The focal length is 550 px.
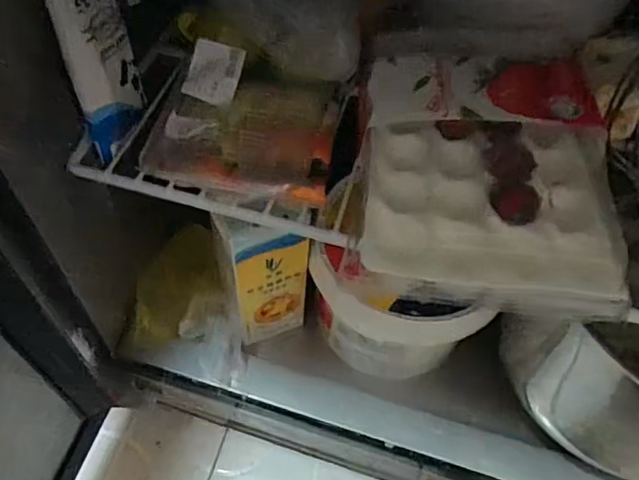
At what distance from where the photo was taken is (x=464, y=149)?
0.380 metres

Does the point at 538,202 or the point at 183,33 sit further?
the point at 183,33

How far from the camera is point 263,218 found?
381mm

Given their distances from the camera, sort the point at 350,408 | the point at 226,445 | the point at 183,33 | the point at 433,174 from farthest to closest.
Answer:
the point at 226,445
the point at 350,408
the point at 183,33
the point at 433,174

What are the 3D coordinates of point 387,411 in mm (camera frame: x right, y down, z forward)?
(66, 171, 560)

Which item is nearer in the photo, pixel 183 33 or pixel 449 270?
pixel 449 270

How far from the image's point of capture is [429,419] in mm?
555

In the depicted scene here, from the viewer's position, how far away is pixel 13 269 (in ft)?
1.180

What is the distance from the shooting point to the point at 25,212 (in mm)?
362

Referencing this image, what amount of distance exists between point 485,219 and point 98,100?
0.894 ft

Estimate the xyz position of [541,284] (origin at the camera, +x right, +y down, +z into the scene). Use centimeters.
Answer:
(12.6, 2.5, 32.9)

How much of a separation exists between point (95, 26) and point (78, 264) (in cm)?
19.4

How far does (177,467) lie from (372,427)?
0.302 metres

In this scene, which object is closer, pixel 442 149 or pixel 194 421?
pixel 442 149

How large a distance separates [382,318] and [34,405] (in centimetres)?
29.5

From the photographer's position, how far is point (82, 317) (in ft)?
1.529

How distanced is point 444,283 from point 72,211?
285 mm

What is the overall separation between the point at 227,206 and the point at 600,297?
23.5cm

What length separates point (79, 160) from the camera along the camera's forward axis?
401mm

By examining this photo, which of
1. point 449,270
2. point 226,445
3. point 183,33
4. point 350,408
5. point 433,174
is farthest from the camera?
point 226,445

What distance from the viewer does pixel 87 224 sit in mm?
440

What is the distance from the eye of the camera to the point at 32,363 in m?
0.404

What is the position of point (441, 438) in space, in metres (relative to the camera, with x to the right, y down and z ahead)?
(0.115, 0.189, 0.542)
